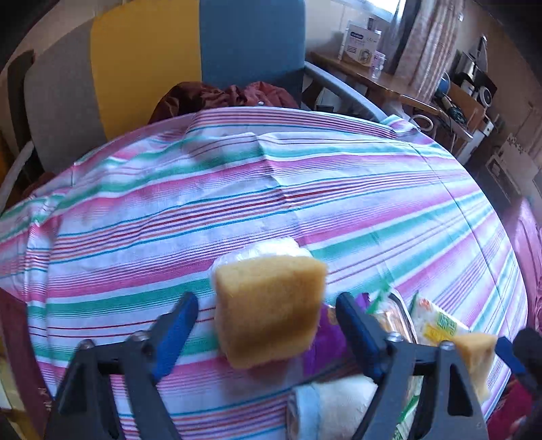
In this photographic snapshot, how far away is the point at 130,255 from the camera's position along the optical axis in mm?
161

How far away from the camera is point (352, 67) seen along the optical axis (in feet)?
2.010

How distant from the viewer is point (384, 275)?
0.586 ft

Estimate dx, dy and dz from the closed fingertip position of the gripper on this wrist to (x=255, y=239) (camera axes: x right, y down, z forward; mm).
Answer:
(-9, -32, 53)

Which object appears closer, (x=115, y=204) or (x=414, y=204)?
(x=115, y=204)

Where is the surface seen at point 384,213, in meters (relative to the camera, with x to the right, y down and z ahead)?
(0.140, -0.026, 0.219)

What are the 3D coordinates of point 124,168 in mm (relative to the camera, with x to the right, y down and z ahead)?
(-174, -82, 203)

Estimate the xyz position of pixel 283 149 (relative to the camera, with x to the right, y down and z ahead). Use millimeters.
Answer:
(21, -108, 244)

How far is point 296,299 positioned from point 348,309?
27mm

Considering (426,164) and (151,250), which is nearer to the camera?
(151,250)

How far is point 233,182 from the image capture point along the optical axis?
0.212 metres

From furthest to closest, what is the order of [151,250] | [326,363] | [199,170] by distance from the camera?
[199,170] > [151,250] > [326,363]

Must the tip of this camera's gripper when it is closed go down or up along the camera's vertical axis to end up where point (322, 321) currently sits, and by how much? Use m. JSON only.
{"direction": "down", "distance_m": 0.022}

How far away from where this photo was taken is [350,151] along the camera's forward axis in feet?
0.891

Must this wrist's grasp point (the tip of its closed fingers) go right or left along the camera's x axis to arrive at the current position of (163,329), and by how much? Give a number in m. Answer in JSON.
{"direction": "left", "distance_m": 0.045}

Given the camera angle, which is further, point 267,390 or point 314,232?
point 314,232

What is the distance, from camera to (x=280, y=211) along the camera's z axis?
201 mm

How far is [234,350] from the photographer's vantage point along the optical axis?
0.333ft

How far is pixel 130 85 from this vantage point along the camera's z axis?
1.413 ft

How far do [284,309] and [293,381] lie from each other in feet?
0.247

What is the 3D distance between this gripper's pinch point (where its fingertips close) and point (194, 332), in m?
0.066

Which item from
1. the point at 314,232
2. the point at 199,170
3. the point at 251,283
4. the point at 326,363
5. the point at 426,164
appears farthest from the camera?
the point at 426,164

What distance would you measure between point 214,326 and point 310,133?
0.274 meters

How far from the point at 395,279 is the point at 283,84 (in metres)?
0.740

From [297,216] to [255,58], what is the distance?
0.660 metres

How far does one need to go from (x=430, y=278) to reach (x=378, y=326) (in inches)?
6.75

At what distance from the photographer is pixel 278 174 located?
223 mm
